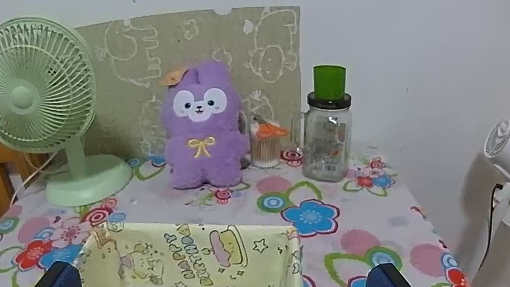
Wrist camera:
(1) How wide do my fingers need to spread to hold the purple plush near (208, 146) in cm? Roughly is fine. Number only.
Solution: 12
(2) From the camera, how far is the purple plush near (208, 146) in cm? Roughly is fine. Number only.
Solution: 55
